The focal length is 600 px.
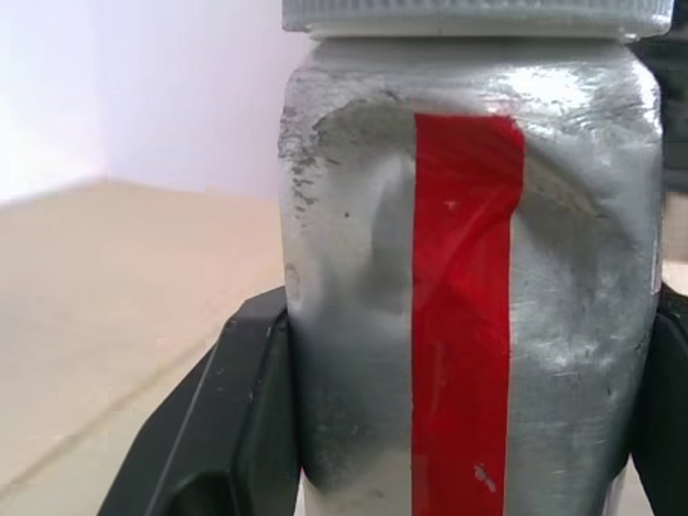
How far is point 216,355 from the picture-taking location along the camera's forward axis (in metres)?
0.07

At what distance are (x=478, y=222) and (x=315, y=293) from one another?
0.072 ft

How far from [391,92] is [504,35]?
1.4cm

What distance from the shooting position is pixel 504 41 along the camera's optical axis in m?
0.06

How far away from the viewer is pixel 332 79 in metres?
0.07

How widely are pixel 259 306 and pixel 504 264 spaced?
36 mm

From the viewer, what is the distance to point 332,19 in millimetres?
67

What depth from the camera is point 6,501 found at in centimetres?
24.7

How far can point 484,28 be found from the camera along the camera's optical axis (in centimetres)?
6.1

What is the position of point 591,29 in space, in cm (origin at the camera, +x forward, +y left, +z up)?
(6.2, -2.6, 2.4)

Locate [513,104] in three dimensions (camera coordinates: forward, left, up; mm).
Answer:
(61, -18, 16)

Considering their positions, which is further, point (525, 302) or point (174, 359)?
point (174, 359)

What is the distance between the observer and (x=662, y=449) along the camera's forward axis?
7.2 cm

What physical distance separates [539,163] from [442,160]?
0.033 feet

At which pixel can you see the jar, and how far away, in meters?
[461,355], 0.067 meters

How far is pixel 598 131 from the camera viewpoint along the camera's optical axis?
62 millimetres

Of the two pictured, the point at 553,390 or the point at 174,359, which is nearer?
the point at 553,390
